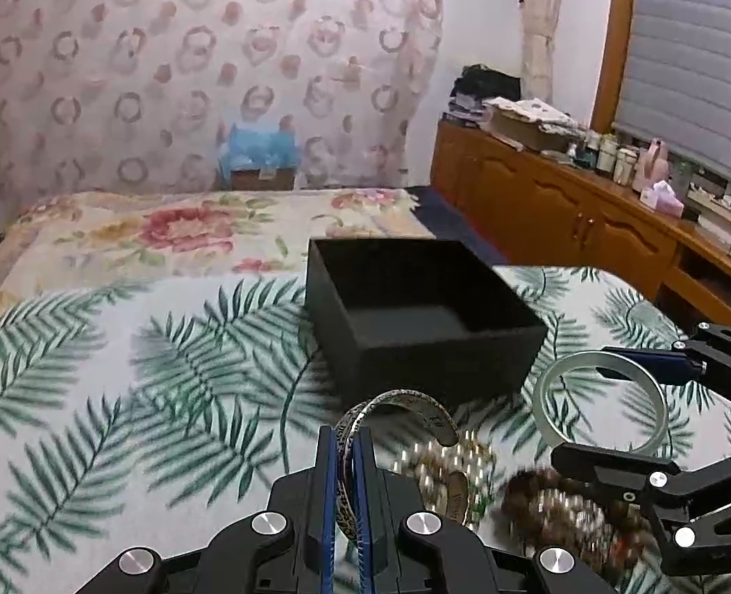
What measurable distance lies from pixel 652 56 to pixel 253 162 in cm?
195.0

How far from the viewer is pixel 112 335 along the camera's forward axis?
26.9cm

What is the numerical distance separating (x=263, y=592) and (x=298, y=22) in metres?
2.18

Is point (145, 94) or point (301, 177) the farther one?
point (301, 177)

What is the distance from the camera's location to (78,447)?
0.19 meters

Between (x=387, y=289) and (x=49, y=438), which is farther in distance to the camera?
(x=387, y=289)

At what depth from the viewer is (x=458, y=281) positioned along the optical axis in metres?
0.34

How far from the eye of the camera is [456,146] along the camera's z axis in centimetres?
213.5

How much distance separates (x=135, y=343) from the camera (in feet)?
0.87

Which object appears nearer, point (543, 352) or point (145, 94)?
point (543, 352)

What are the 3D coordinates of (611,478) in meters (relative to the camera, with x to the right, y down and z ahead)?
(0.097, 0.068, 0.135)

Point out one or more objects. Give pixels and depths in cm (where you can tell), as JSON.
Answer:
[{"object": "pale green jade bangle", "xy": [596, 403]}, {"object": "silver cuff bracelet", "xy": [396, 410]}, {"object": "palm-leaf bedspread", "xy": [82, 417], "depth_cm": 20.4}, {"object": "open black box", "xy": [423, 316], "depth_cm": 34.3}]

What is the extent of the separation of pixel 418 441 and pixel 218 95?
6.579 feet

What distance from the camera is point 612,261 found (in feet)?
4.35

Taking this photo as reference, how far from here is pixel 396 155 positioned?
2214 mm

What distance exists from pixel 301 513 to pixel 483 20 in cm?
255.8

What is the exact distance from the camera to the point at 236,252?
1004mm

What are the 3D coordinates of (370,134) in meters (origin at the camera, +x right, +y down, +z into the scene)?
(0.031, -0.845, 2.116)
